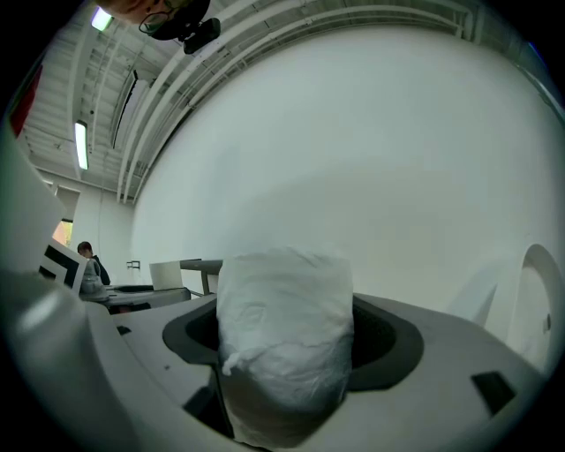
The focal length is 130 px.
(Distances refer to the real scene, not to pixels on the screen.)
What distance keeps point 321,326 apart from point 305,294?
0.02 meters

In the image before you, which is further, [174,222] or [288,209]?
[174,222]

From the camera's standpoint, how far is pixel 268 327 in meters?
0.06

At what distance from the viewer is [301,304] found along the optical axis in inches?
2.73

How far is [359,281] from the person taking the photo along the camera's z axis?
8.21 inches

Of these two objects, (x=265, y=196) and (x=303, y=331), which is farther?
(x=265, y=196)

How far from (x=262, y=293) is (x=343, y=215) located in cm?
21.7

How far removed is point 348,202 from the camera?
9.39 inches

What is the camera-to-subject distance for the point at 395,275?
0.18 metres

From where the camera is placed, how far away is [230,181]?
15.62 inches

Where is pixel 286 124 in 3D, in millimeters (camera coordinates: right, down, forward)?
(5, -311, 347)

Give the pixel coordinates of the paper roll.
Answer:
(282, 344)

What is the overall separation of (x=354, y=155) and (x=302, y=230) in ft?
0.64

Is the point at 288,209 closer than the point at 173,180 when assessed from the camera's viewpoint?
Yes

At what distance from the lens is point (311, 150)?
11.51 inches

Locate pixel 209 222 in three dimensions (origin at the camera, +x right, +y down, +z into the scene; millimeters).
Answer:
(-252, -11, 413)

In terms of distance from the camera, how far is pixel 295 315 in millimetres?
66

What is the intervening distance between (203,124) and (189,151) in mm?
237
